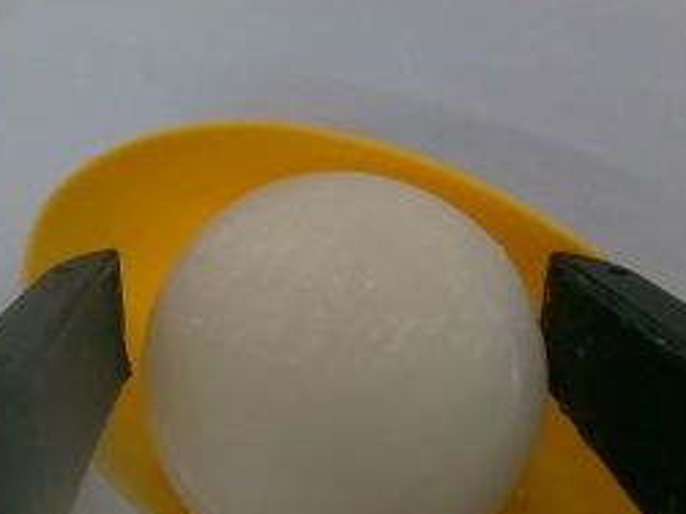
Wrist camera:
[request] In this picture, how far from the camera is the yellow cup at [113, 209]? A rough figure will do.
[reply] about 11 centimeters
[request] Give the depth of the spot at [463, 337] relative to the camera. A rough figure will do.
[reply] about 8 centimeters
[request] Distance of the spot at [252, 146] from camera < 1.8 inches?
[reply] no
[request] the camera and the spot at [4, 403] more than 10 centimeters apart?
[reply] no
